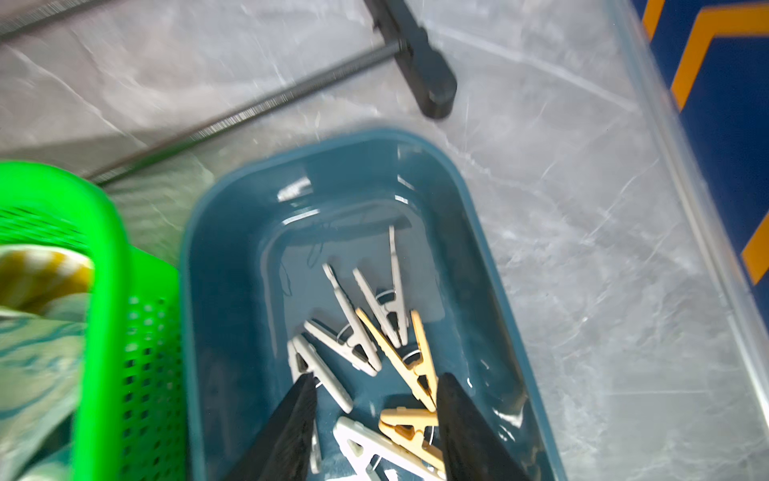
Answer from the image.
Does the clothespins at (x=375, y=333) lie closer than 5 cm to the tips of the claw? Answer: No.
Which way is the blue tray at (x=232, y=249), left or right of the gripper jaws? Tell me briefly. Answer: From what I can see, left.
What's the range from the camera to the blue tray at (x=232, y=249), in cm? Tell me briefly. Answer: The blue tray at (x=232, y=249) sits about 18.2 cm away.
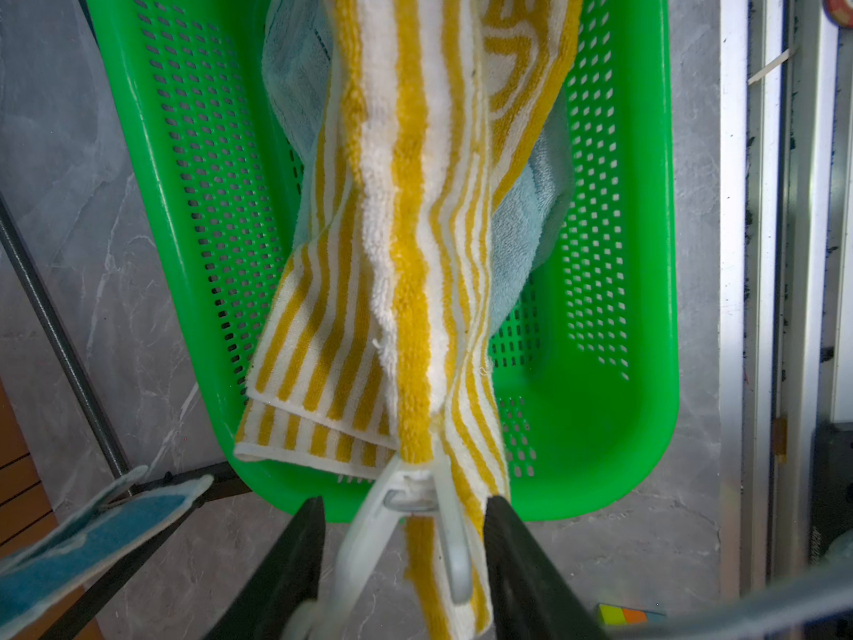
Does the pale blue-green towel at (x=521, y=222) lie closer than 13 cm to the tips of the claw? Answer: No.
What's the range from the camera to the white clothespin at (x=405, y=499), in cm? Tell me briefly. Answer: The white clothespin at (x=405, y=499) sits about 10.0 cm away.
